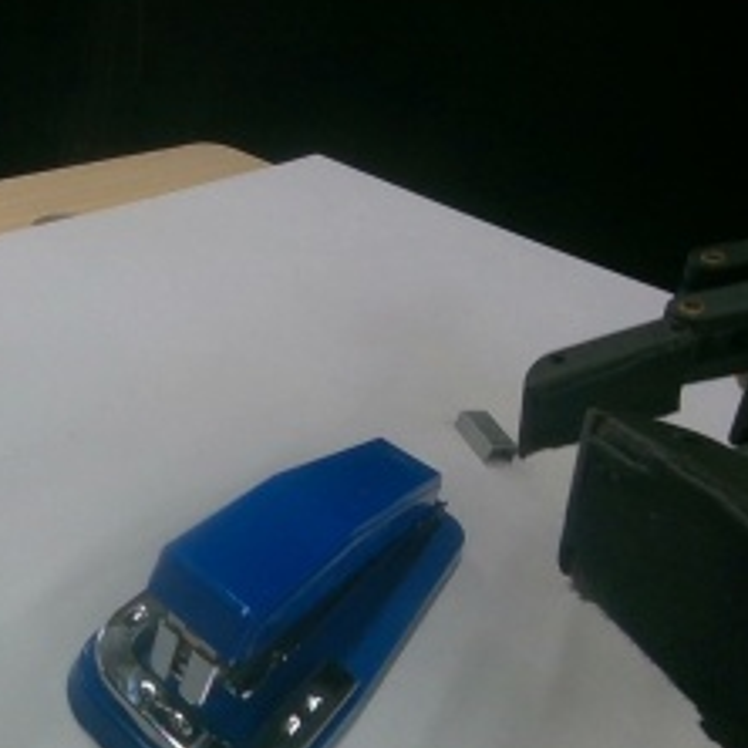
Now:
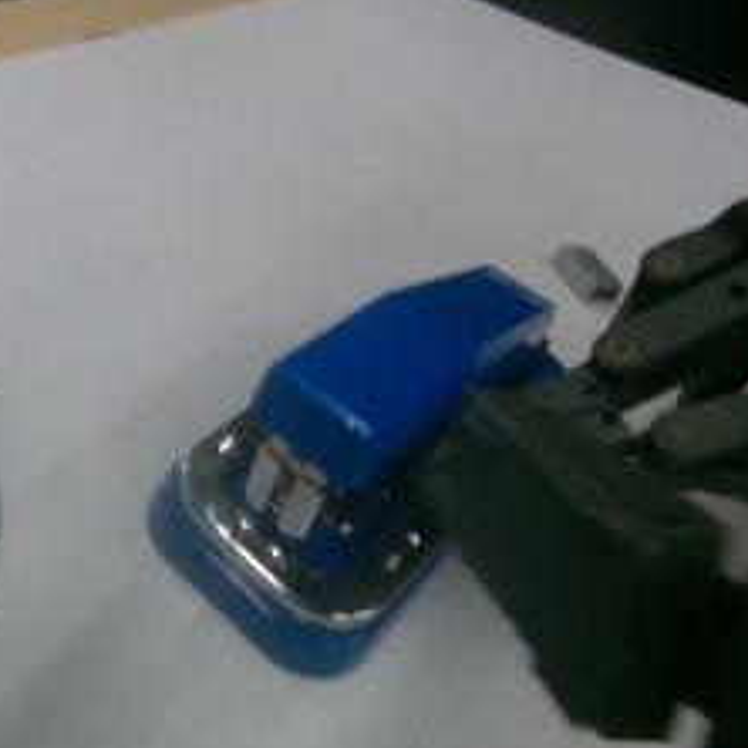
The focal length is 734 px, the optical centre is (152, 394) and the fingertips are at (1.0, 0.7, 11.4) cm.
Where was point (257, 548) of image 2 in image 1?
[165, 716]
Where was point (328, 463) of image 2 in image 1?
[214, 638]
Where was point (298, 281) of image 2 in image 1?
[218, 452]
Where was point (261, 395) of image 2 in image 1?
[156, 575]
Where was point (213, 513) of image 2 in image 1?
[126, 682]
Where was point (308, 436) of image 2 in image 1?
[196, 613]
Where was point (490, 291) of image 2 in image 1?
[379, 463]
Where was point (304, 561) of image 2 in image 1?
[210, 728]
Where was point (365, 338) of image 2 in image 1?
[250, 520]
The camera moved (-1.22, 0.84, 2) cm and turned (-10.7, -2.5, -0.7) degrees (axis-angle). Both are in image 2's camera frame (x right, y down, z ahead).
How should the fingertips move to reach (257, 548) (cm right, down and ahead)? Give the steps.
Match in image 1: (165, 716)
Lens distortion: small
With the camera's turn undone = (165, 716) rotated by (10.7, 2.5, 0.7) degrees = (193, 564)
Parallax in x = 193 - 257 = -64 px
Pixels from centre = 193 - 152 = 41 px
Depth = (focal length * move right - pixels from centre * move ahead) / parallax = (734 * (-1.22) - 41 * 2) / (-64) = (-895.48 - 82) / (-64) = -977.48 / (-64) = 15.3 cm
Right of the camera = (x - centre x) * depth / focal length = (257 - 152) * 15.3 / 734 = 2.2 cm
Down from the camera = (y - centre y) * depth / focal length = (548 - 394) * 15.3 / 734 = 3.2 cm
Offset = (right, down, depth) - fingertips = (2.2, 3.2, 15.3) - (1.0, 0.7, 11.4) = (1.2, 2.5, 3.9) cm
Between the fingers? no
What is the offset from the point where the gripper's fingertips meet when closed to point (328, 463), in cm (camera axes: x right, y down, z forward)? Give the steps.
Match in image 1: (214, 638)
Lens distortion: small
With the camera's turn undone = (214, 638) rotated by (10.7, 2.5, 0.7) degrees = (241, 495)
Parallax in x = 241 - 328 = -87 px
Pixels from centre = 241 - 152 = 89 px
Depth = (focal length * move right - pixels from centre * move ahead) / parallax = (734 * (-1.22) - 89 * 2) / (-87) = (-895.48 - 178) / (-87) = -1073.48 / (-87) = 12.3 cm
Right of the camera = (x - centre x) * depth / focal length = (328 - 152) * 12.3 / 734 = 2.9 cm
Down from the camera = (y - centre y) * depth / focal length = (463 - 394) * 12.3 / 734 = 1.2 cm
Offset = (right, down, depth) - fingertips = (2.9, 1.2, 12.3) - (1.0, 0.7, 11.4) = (1.9, 0.5, 0.9) cm
Between the fingers? maybe
